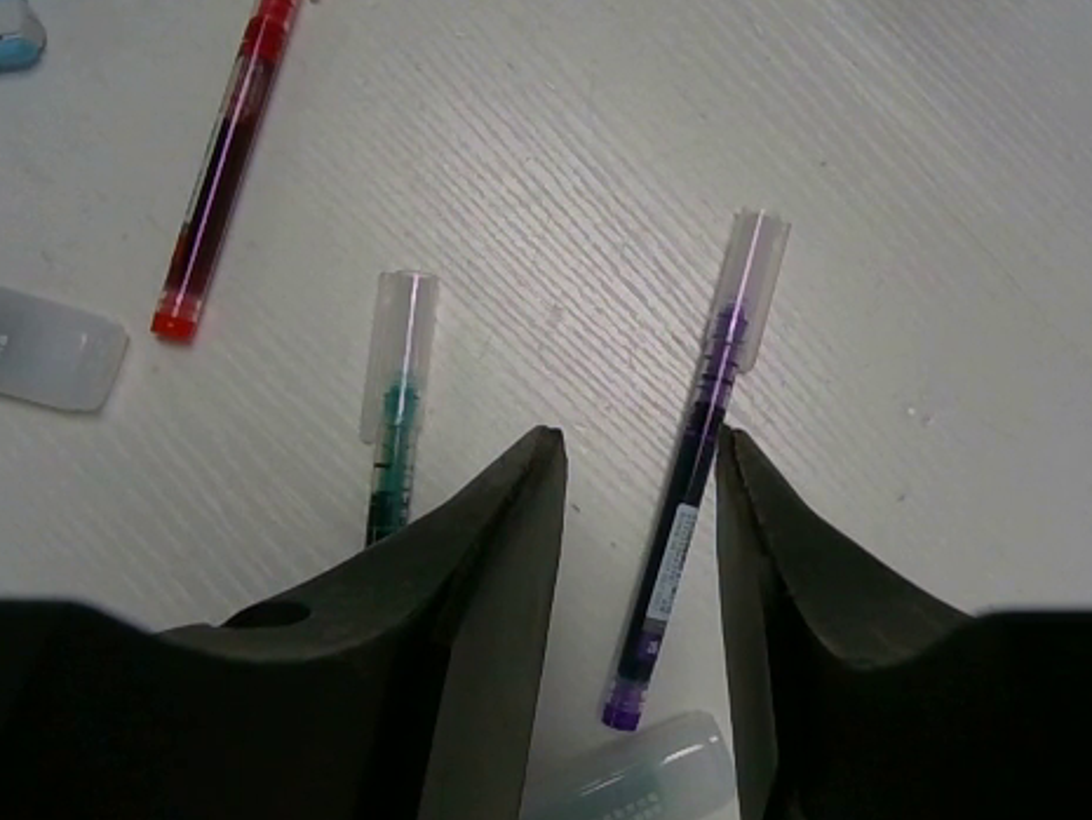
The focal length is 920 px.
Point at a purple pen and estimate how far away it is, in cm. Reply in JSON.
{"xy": [689, 478], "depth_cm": 24.2}
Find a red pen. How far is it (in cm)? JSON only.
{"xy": [231, 125], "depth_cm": 23.1}
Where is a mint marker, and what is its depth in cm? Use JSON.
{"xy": [621, 795], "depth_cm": 23.1}
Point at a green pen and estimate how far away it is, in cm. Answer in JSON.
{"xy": [395, 407], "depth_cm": 23.2}
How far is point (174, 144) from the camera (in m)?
0.24
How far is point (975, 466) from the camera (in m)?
0.26
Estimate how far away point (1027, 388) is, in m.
0.27
